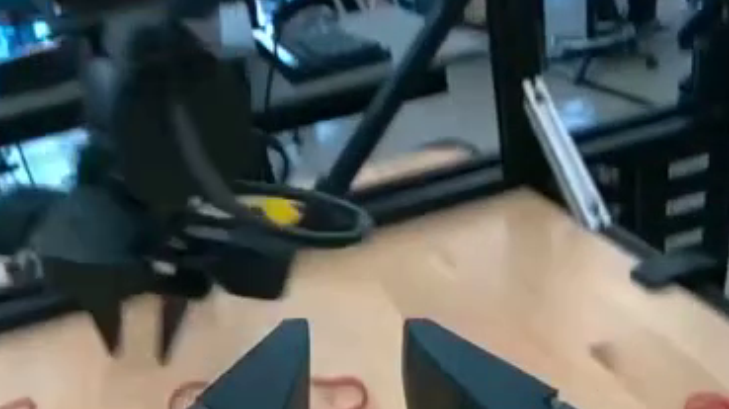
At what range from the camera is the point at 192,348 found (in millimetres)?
493

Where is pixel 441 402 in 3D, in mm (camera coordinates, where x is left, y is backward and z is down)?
(-10, -87, 27)

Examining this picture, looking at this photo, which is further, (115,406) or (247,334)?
(247,334)

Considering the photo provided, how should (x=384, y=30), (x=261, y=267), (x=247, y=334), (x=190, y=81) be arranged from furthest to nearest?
(x=384, y=30) > (x=247, y=334) > (x=261, y=267) > (x=190, y=81)

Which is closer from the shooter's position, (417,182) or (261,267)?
(261,267)

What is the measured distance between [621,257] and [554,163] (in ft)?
0.386

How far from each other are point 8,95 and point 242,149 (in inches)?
31.43

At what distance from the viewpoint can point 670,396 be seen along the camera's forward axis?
14.64 inches

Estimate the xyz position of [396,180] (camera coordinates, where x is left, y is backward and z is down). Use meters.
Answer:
(-0.031, -0.684, -0.024)

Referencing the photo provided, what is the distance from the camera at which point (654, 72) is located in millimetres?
3298

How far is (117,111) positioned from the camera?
0.804 ft

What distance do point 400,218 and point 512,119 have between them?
0.463 ft

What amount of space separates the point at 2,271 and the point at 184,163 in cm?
52.7

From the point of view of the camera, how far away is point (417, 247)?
1.904 ft

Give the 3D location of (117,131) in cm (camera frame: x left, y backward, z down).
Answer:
(9.8, -24.7, -2.9)

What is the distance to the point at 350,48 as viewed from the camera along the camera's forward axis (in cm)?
96.0

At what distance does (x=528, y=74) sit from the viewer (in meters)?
0.610

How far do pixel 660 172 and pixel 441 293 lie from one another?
1.019ft

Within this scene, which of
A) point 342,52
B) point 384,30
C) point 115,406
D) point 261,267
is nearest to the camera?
point 261,267

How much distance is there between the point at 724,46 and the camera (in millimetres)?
681

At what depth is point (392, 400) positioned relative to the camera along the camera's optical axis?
40.3 centimetres

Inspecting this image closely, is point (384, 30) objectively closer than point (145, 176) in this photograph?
No

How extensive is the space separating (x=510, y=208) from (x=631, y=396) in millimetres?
269
